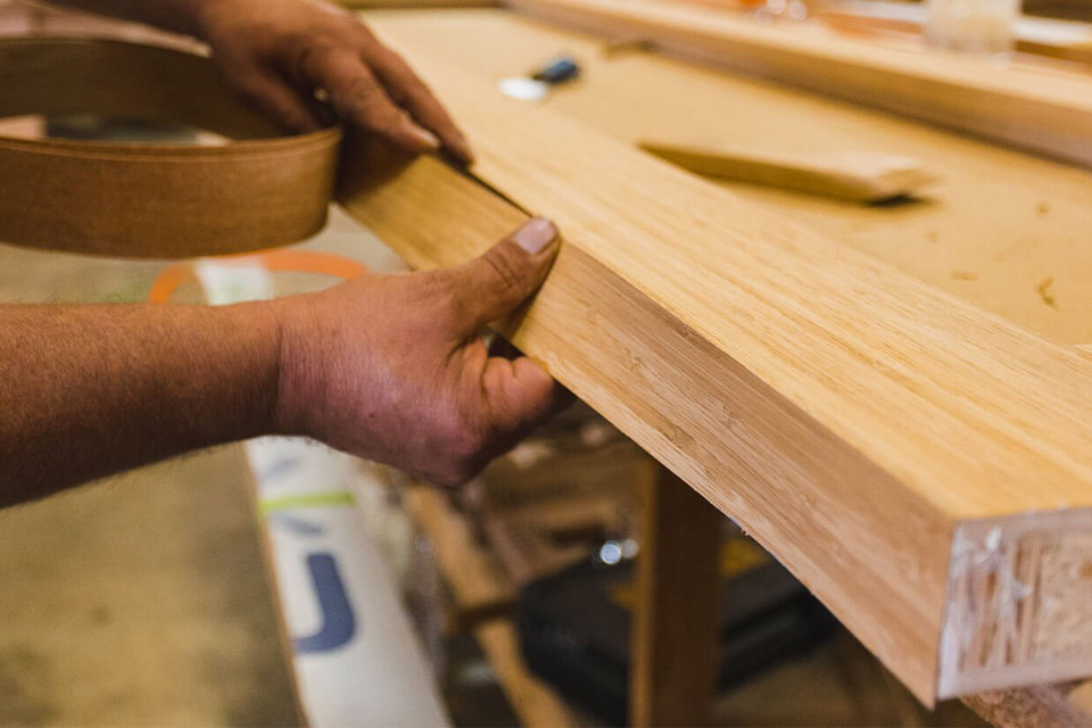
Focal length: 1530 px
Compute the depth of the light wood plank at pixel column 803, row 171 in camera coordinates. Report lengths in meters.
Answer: 1.100 m or so.
